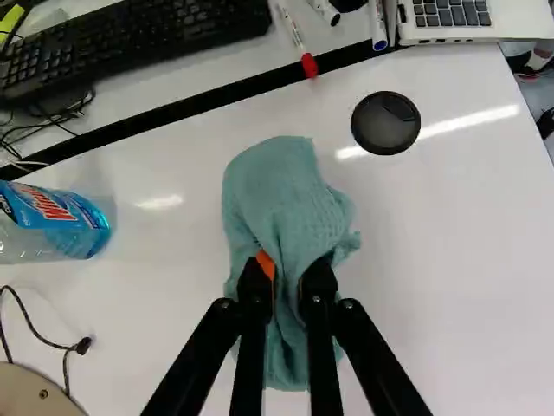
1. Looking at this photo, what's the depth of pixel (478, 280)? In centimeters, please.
Looks like 25.2 centimeters.
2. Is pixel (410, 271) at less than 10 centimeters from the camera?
No
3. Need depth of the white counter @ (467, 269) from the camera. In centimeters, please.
It's roughly 25.4 centimeters from the lens.
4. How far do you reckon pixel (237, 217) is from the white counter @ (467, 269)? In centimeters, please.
Close to 29.1 centimeters.
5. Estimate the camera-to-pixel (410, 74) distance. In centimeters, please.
It's roughly 28.2 centimeters from the lens.
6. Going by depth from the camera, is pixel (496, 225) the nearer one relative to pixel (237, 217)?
No
